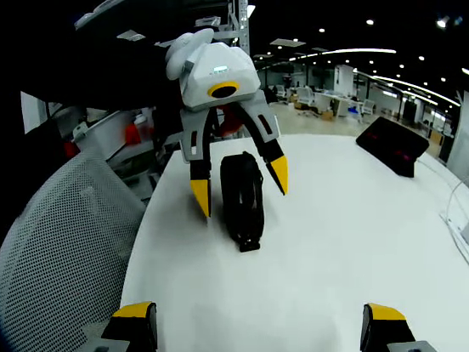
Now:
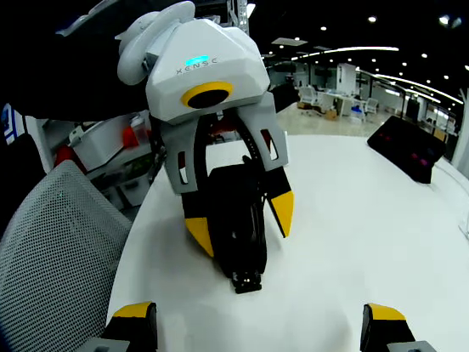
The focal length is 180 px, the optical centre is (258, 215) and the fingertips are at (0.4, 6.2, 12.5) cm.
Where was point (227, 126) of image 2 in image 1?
[230, 116]
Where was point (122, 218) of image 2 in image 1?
[137, 201]
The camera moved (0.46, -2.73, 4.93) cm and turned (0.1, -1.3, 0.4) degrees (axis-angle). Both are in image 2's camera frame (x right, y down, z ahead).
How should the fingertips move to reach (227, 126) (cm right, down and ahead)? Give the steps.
Match in image 1: (230, 116)
Lens distortion: too large to triangulate
Depth by eye: about 13.6 cm
Right of the camera: about -2.7 cm
Down from the camera: about -7.5 cm
Offset = (right, down, depth) - fingertips = (-2.7, -7.5, 13.6) - (0.4, 6.2, 12.5) = (-3.1, -13.7, 1.1) cm
Between the fingers? no
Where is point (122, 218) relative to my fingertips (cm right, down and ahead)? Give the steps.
Match in image 1: (137, 201)
Lens distortion: too large to triangulate
Depth by eye: about 23.6 cm
Right of the camera: about -22.5 cm
Down from the camera: about 0.3 cm
Offset = (right, down, depth) - fingertips = (-22.5, 0.3, 23.6) - (0.4, 6.2, 12.5) = (-22.9, -5.9, 11.1) cm
Between the fingers? no
